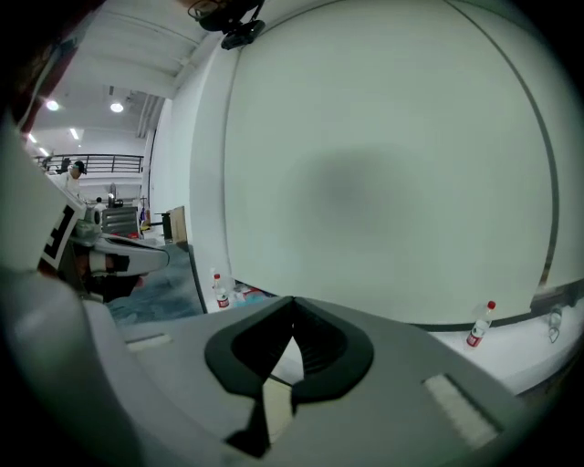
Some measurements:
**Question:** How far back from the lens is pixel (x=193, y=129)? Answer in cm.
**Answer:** approximately 58.0 centimeters

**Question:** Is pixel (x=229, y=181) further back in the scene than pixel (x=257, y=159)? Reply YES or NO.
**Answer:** YES

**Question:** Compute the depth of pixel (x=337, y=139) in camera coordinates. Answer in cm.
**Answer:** approximately 42.5 centimeters

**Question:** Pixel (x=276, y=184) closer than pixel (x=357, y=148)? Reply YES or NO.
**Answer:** NO

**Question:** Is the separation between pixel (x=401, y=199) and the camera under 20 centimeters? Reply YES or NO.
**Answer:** NO

